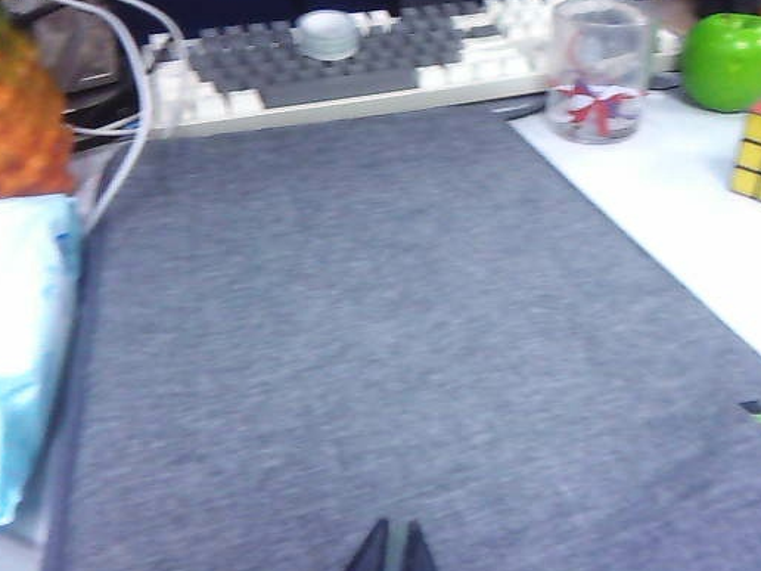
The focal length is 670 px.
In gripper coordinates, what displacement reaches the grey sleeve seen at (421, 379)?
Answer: left: 0.9cm, down: 9.5cm, forward: 15.1cm
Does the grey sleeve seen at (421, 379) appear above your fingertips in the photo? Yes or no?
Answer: yes
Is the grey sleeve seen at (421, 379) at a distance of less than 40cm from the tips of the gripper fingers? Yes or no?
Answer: yes
